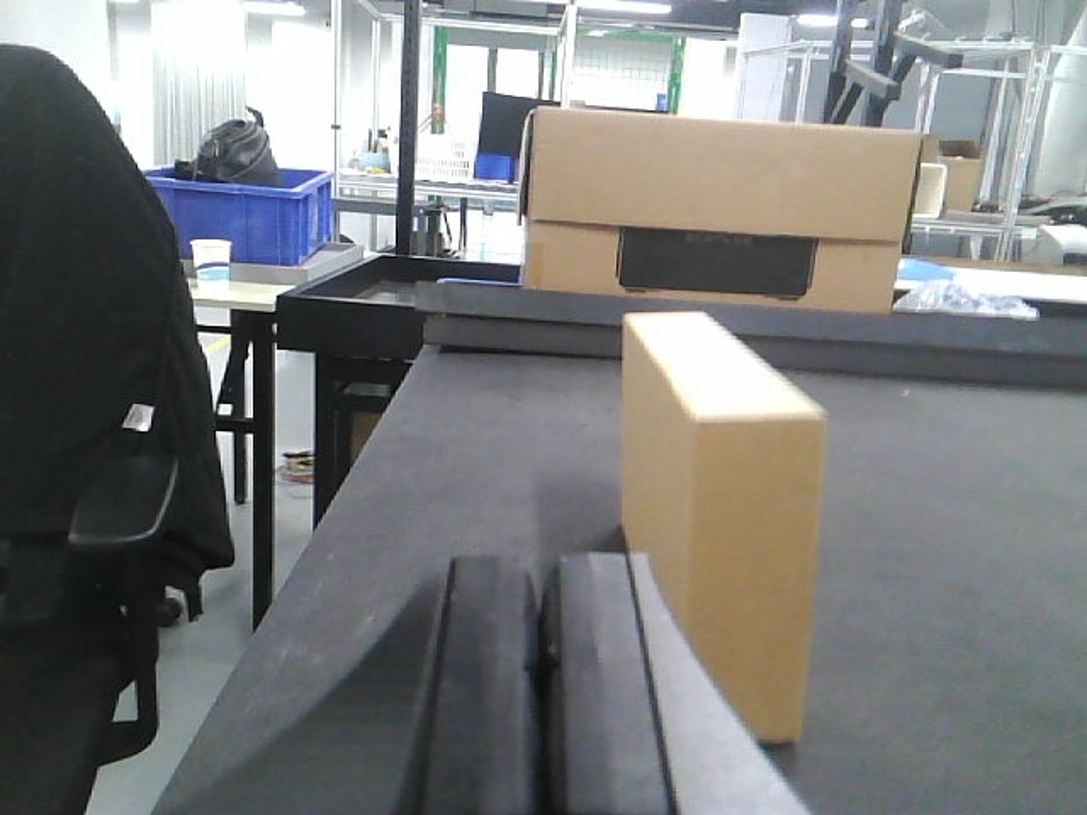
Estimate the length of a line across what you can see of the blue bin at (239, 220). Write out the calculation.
Actual size ≈ 14.8 cm
Endpoints: (239, 185), (239, 260)
Apparent size = 260 - 185 = 75 px
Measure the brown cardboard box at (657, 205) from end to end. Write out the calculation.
Actual size ≈ 47.3 cm
Endpoints: (523, 196), (906, 222)
Apparent size = √((906 - 523)² + (222 - 196)²) = 384 px
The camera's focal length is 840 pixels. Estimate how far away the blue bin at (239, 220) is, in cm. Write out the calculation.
Depth = focal length × actual size / apparent size = 840 × 14.8 / 75 = 165.8 cm
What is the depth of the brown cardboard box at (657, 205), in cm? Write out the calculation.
Depth = focal length × actual size / apparent size = 840 × 47.3 / 384 = 103.5 cm
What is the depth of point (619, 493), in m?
0.648
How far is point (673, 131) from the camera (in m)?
1.005
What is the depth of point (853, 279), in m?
1.067
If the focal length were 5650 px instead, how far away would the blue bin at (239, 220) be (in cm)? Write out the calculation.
Depth = focal length × actual size / apparent size = 5650 × 14.8 / 75 = 1114.9 cm
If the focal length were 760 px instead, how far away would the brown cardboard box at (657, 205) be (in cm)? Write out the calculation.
Depth = focal length × actual size / apparent size = 760 × 47.3 / 384 = 93.6 cm
